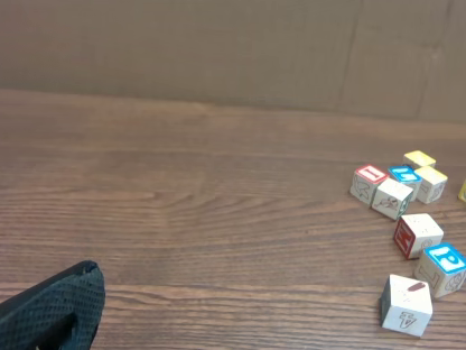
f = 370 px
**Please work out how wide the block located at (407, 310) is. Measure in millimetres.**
around 37mm

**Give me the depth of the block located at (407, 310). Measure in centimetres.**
around 26.3cm

